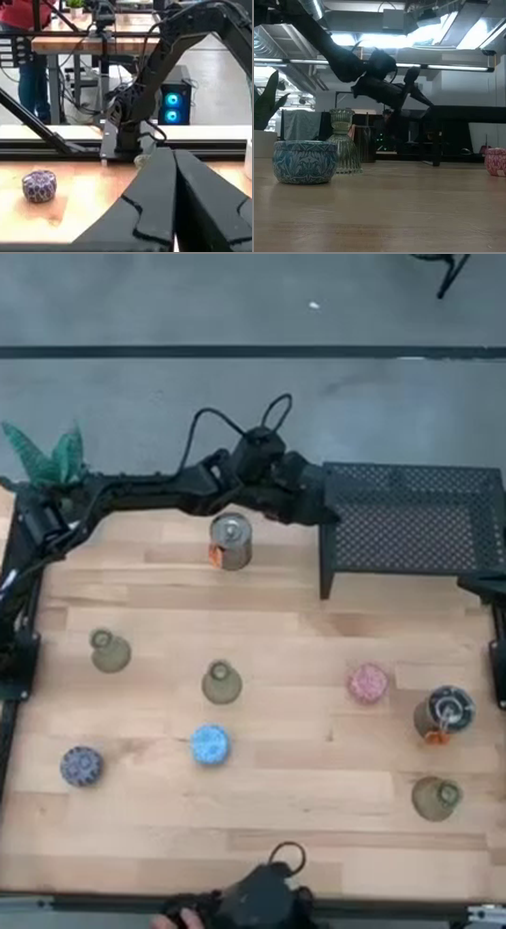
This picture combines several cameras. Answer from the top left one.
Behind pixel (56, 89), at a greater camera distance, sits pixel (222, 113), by 0.96 m.
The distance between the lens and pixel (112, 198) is 0.73 m.
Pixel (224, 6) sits 0.52 m from the camera.
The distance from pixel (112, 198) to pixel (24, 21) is 1.67 m.
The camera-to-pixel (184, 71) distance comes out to 2.75 m.
